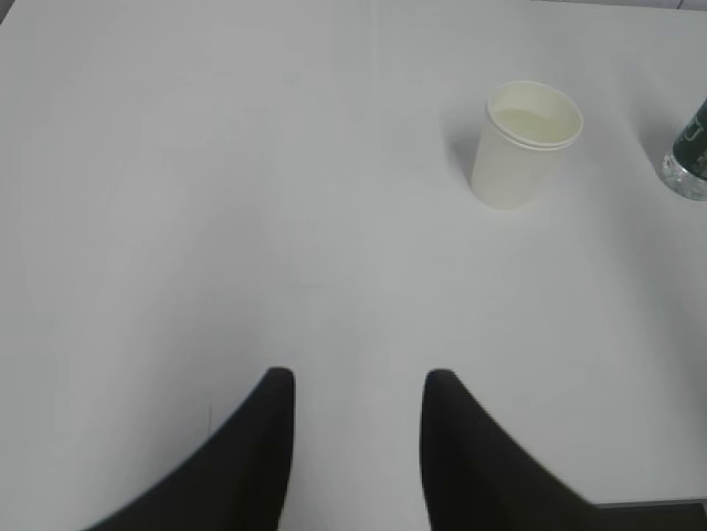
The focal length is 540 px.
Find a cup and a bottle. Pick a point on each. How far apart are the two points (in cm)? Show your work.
Cup: at (534, 121), depth ≈ 44.7 cm
Bottle: at (683, 172), depth ≈ 47.6 cm
Difference across the image ≈ 14.3 cm
Depth difference = 47.6 − 44.7 = 2.9 cm
Distance = √(difference across the image² + depth difference²) = √(14.3² + 2.9²) = 14.6 cm
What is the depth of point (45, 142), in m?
0.459
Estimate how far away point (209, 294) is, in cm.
38.5
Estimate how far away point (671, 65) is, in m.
0.614
